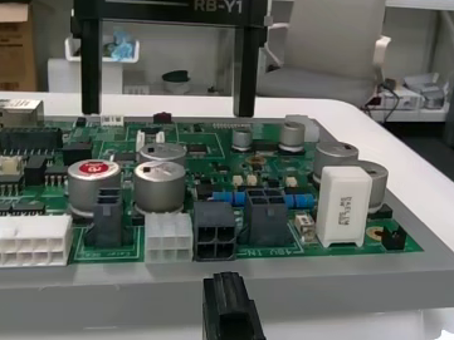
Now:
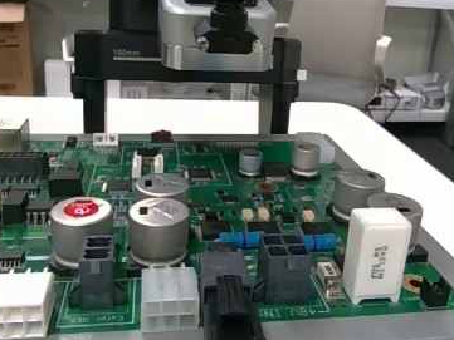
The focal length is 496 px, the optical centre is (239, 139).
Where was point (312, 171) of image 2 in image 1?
[297, 146]
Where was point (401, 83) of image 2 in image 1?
[401, 83]
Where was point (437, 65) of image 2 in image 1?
[436, 66]
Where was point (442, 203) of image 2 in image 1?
[430, 193]
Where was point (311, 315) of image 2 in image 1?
[287, 254]
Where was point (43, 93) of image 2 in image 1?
[47, 90]
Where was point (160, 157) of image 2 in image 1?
[161, 134]
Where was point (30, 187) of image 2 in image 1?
[47, 157]
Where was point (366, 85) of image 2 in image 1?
[365, 85]
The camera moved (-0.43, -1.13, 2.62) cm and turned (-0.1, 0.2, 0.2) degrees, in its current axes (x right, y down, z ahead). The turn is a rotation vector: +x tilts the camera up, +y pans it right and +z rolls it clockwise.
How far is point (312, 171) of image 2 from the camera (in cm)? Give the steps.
Match in image 1: (297, 146)
Lens distortion: small
Corrected for the turn = (297, 146) rotated by (0.1, -0.2, -0.2) degrees = (295, 145)
Disparity in y = 145 − 171 = -26 px
Pixels from centre = 145 − 139 = 6 px
Depth = (focal length × move down − pixels from centre × move ahead) ÷ disparity = (496 × (-1.13) − 6 × 2.62) ÷ (-26) = (-560.48 − 15.72) ÷ (-26) = -576.2 ÷ (-26) = 22.2 cm
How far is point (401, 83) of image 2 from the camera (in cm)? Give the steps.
Match in image 1: (401, 83)
Lens distortion: small
Corrected for the turn = (401, 83) rotated by (0.1, -0.2, -0.2) degrees = (399, 82)
Disparity in x = 399 − 401 = -2 px, too small to triangulate
Depth by eye ≈ 317.0 cm
